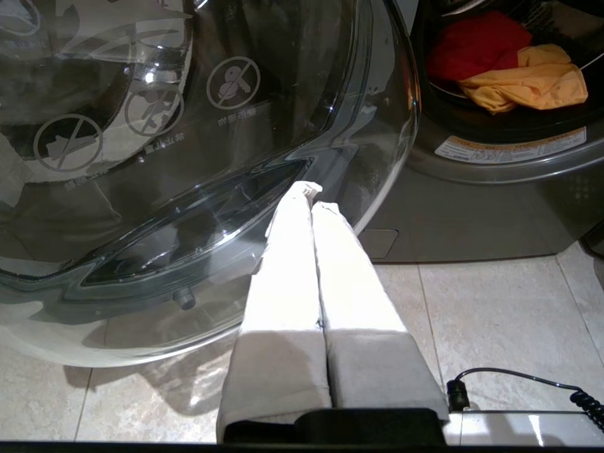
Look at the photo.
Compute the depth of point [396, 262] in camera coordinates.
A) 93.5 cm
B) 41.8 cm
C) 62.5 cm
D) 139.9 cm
A)
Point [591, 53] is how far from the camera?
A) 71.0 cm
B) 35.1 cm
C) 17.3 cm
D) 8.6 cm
A)
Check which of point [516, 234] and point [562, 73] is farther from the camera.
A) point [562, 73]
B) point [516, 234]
B)
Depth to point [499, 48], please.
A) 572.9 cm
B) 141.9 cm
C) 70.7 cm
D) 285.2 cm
C)
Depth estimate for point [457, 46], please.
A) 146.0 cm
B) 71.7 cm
B)
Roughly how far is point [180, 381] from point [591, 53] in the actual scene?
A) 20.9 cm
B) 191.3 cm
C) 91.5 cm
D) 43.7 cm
C)
